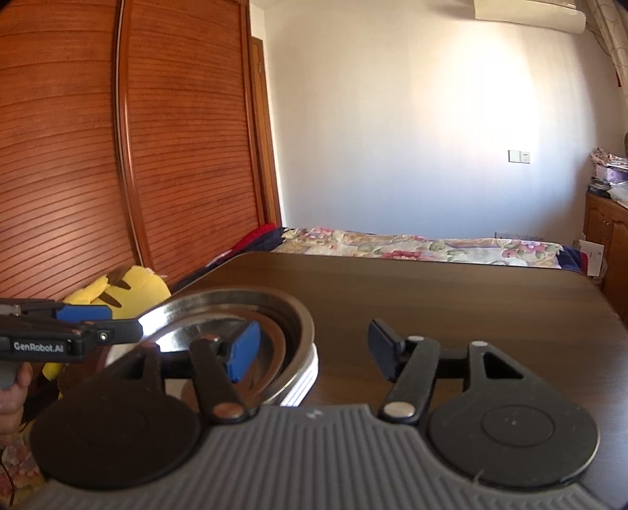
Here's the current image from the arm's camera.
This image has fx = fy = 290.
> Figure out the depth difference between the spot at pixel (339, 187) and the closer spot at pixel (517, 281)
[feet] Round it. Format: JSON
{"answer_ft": 6}
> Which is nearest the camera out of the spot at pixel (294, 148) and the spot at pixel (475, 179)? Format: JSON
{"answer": "spot at pixel (475, 179)"}
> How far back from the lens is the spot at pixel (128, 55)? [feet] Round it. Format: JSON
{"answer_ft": 2}
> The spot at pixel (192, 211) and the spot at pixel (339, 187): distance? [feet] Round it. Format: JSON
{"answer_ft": 5}
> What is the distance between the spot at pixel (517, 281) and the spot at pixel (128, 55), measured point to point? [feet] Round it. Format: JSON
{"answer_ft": 4}
